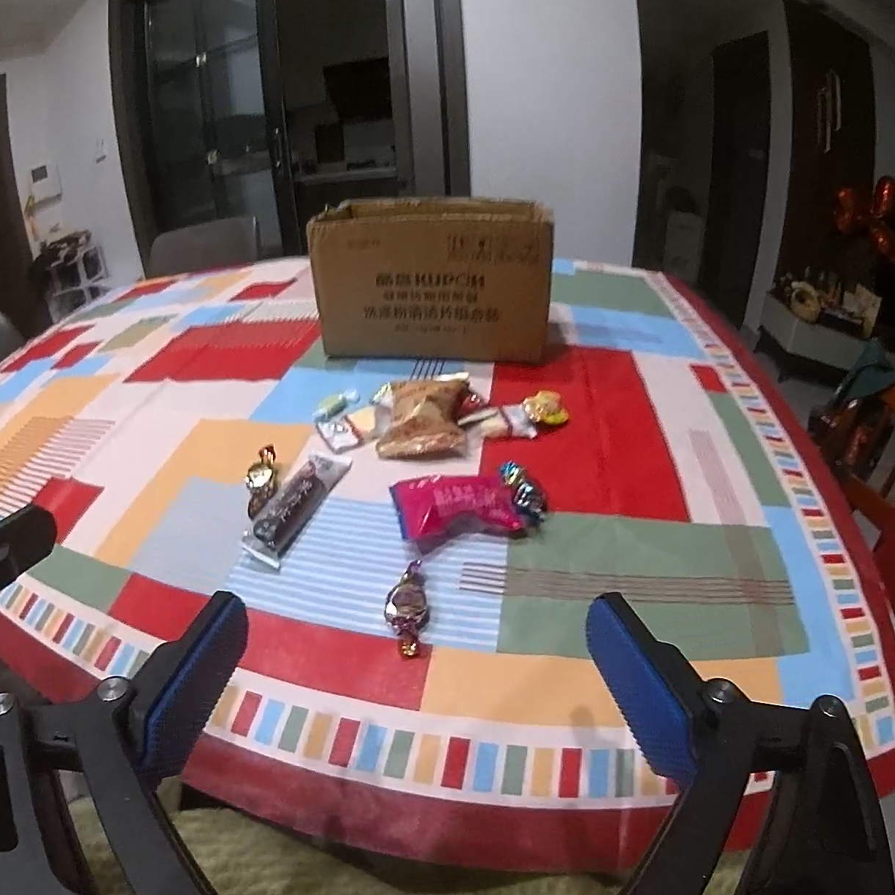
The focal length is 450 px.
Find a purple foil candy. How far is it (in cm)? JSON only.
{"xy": [409, 606], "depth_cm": 22.7}
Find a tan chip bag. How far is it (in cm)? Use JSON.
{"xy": [418, 420], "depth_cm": 32.7}
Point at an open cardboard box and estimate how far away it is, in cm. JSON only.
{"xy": [434, 284], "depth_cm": 40.1}
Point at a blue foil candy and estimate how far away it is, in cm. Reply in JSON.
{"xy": [523, 493], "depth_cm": 28.3}
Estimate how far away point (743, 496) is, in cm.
28.5
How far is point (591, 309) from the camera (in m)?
0.572
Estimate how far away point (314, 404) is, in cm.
41.2
